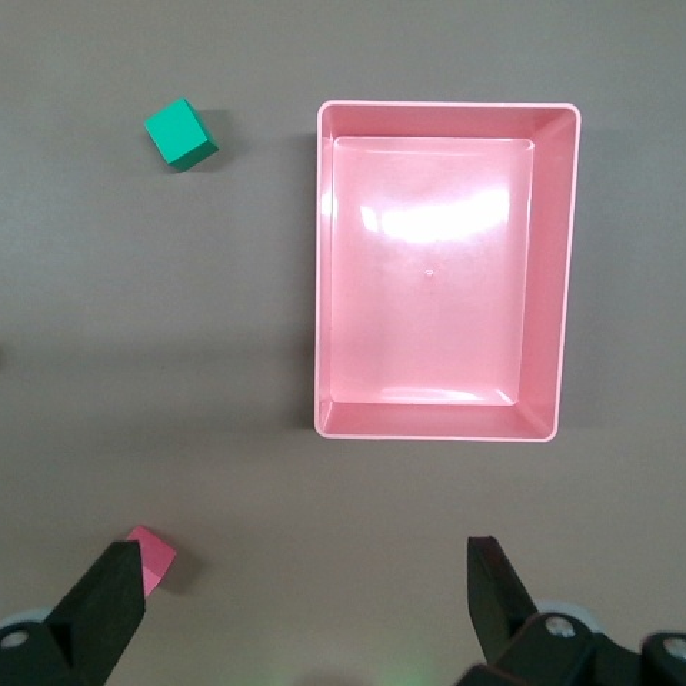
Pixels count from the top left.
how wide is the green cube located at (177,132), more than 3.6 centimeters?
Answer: yes
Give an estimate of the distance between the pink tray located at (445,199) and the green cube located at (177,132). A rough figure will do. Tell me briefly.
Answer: Roughly 29 centimeters.
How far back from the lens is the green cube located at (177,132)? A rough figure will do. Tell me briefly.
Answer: 56 centimeters from the camera.
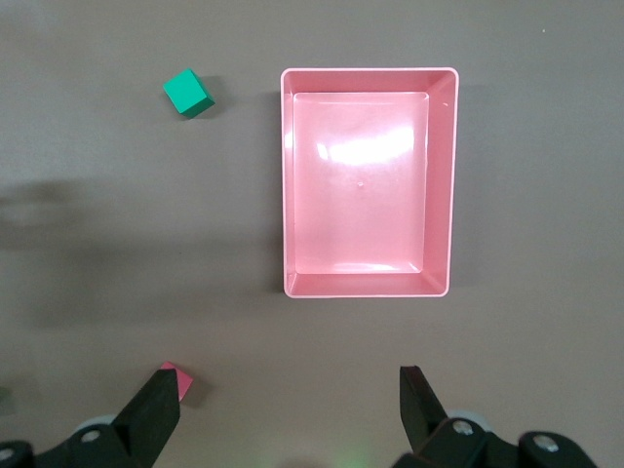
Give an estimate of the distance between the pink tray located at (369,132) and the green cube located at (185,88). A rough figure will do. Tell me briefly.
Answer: Roughly 29 centimeters.
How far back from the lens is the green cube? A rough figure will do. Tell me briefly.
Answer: 56 centimeters from the camera.
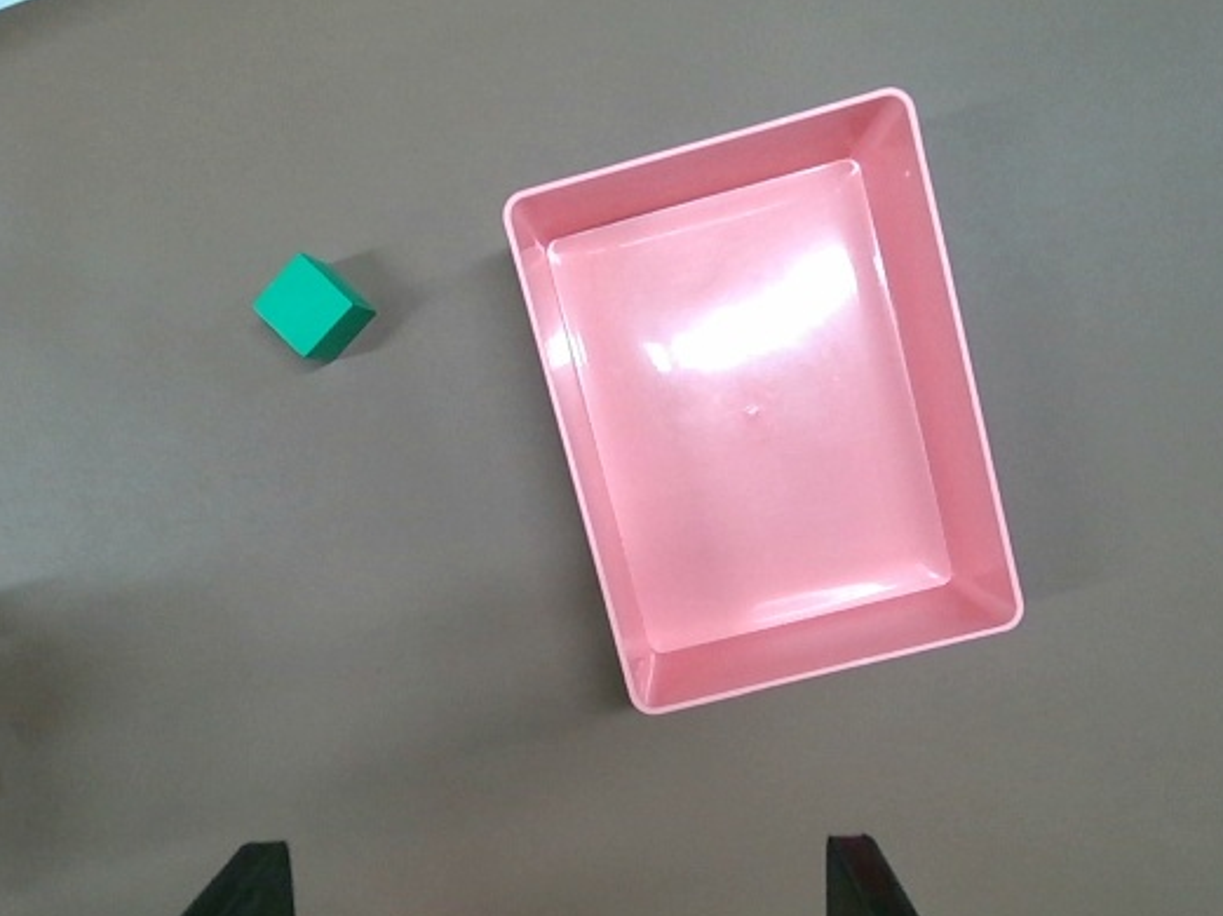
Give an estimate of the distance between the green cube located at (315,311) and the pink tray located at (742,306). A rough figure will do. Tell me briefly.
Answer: Roughly 28 centimeters.
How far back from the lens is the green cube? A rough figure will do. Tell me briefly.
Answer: 59 centimeters from the camera.
